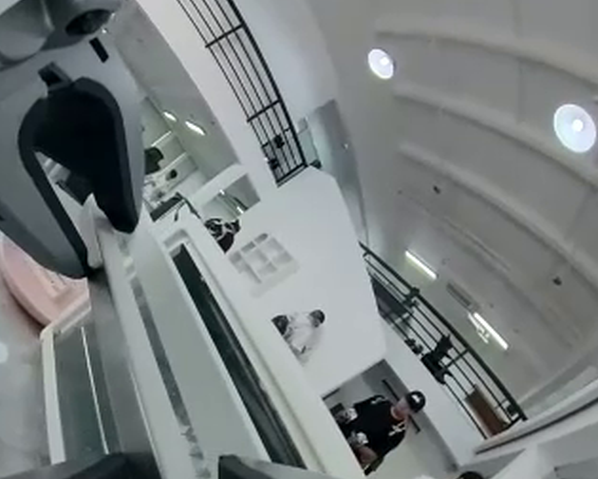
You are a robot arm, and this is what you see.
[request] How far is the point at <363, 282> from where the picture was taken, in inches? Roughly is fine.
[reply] 166
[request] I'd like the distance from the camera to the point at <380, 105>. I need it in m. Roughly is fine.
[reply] 5.85
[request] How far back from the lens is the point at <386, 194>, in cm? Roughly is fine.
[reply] 691
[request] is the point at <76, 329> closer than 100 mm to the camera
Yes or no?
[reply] No.
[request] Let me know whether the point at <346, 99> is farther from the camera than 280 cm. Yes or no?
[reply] Yes.
